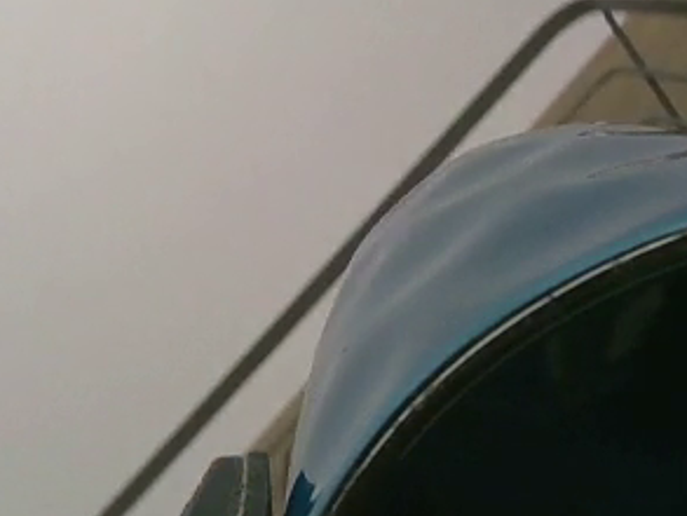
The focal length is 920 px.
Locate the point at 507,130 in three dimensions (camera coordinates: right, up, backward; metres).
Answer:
(0.114, 0.090, -0.641)

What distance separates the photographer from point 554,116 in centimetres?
62.7

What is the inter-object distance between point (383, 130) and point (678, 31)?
0.198 m

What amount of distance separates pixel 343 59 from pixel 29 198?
0.727ft

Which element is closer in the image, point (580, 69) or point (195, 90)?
point (195, 90)

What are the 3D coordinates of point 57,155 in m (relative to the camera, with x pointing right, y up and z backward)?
(-0.181, 0.064, -0.570)

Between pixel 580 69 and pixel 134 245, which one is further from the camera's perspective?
pixel 580 69

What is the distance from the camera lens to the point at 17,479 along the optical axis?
0.622m

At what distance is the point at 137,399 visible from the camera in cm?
62.9

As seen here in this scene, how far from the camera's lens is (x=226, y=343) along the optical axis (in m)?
0.634

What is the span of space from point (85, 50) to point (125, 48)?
0.025 metres

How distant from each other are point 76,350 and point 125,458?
86 mm

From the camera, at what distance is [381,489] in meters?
0.074

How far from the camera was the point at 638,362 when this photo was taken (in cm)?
15.2

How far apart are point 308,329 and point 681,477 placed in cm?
49.6

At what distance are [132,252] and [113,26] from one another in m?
0.146

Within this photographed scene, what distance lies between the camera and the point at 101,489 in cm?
63.9

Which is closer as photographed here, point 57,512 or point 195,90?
point 195,90

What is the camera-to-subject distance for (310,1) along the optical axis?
0.585 m

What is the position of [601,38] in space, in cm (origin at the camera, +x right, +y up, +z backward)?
(18.1, 15.5, -64.3)

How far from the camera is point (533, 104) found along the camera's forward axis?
0.642 m
